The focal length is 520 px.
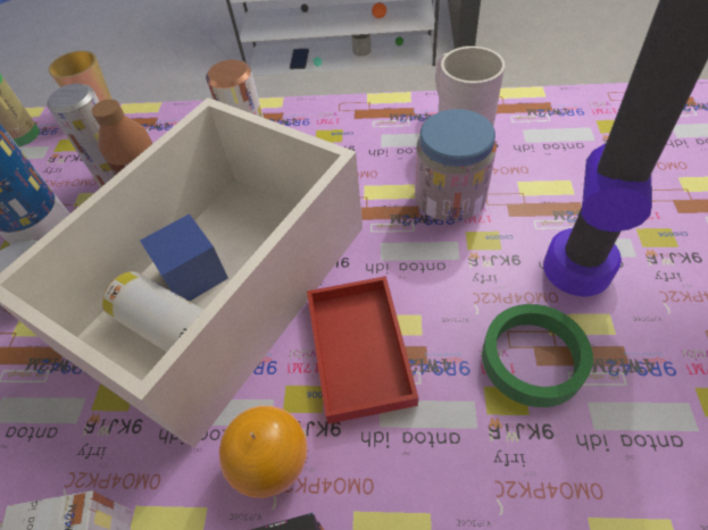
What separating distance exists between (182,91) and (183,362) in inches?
86.05

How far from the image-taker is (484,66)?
64.1cm

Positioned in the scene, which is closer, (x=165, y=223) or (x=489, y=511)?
(x=489, y=511)

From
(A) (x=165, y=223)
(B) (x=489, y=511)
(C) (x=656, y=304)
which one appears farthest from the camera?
(A) (x=165, y=223)

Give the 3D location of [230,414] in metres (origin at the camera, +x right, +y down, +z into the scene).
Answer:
(-0.118, 0.143, 0.493)

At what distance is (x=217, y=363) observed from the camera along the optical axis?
1.483 ft

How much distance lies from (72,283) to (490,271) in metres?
0.435

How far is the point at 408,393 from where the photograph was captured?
48.9cm

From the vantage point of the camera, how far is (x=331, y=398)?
0.492 m

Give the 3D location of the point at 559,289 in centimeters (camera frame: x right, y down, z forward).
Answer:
(21.7, 2.6, 54.7)

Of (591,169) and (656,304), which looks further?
(656,304)

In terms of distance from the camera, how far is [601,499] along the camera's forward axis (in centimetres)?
42.7

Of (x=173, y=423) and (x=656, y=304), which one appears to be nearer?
(x=173, y=423)

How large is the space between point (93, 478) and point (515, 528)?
1.211 ft

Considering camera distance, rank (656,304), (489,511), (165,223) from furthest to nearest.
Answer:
1. (165,223)
2. (656,304)
3. (489,511)

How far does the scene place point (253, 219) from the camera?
63.4cm

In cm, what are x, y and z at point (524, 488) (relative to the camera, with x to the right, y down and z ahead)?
(14.3, 18.8, 43.6)

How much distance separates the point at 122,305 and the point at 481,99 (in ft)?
1.497

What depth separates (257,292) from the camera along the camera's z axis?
1.516 feet

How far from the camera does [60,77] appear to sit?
69.8 cm

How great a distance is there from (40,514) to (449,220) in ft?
1.550

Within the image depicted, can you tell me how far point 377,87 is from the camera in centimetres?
222.4

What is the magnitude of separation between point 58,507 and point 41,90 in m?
2.567
